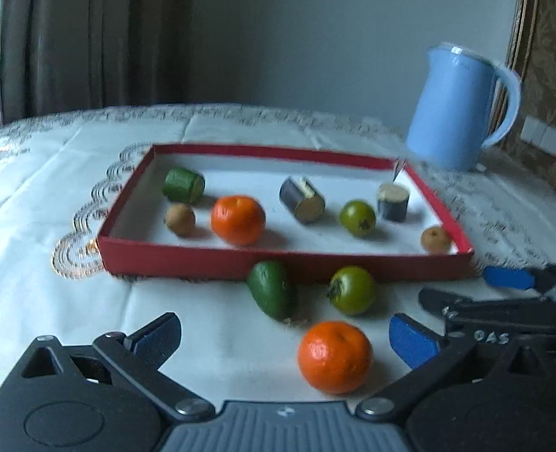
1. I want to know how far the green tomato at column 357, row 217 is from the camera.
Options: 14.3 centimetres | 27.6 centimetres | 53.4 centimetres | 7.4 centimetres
27.6 centimetres
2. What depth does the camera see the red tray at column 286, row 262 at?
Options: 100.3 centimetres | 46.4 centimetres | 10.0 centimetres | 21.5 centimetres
21.5 centimetres
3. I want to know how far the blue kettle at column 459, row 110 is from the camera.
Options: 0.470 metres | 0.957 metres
0.470 metres
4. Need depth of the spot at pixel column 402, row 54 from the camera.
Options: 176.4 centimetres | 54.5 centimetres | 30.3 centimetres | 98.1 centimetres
98.1 centimetres
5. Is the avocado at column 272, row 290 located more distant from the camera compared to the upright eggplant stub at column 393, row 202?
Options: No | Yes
No
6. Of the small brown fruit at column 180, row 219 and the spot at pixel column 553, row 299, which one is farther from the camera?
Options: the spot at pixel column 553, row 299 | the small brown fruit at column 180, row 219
the small brown fruit at column 180, row 219
